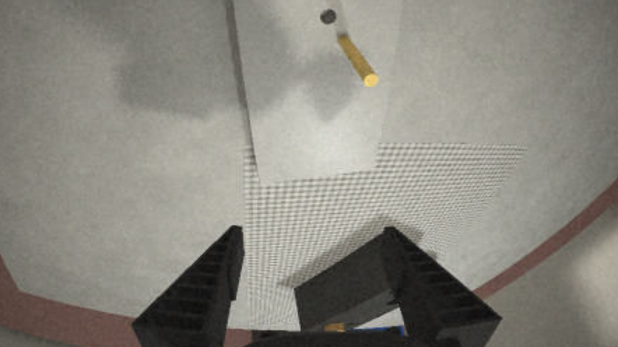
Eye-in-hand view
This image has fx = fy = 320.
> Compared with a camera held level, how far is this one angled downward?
42°.
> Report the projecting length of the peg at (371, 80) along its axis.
5 cm.
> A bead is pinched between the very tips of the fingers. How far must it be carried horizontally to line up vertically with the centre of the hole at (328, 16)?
7 cm.
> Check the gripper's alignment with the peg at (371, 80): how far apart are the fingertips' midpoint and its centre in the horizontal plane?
7 cm.
